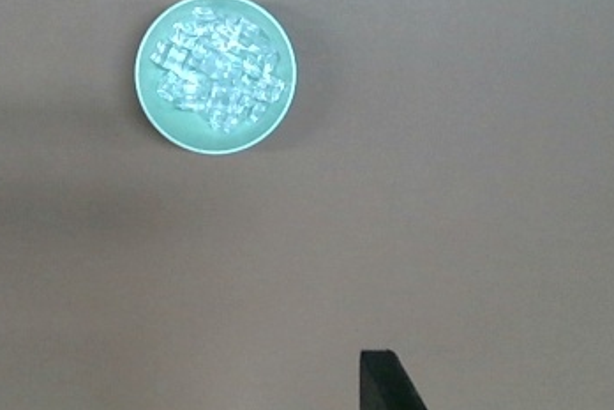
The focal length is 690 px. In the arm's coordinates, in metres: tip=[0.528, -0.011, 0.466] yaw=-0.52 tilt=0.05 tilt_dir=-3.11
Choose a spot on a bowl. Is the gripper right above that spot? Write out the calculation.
Bowl: pixel (217, 73)
Spot straight below the gripper: (209, 113)
Gap right in the image ≈ 0.008 m
Gap up in the image ≈ 0.034 m
Image right, in the arm's axes = (cos(yaw), sin(yaw)) = (cos(-0.52), sin(-0.52)) = (0.868, -0.497)
Image up, in the arm's axes = (-sin(yaw), cos(yaw)) = (0.497, 0.868)
Move = gap right · image right + gap up · image up = 0.008 · (0.868, -0.497) + 0.034 · (0.497, 0.868) = (0.024, 0.026) m
Target = tip + move = (0.528, -0.011) + (0.024, 0.026) = (0.552, 0.015) m
Length of the move = √(0.024² + 0.026²) = 0.035 m
Lined up (within 0.02 m)? 0.035 ≥ 0.02, so no
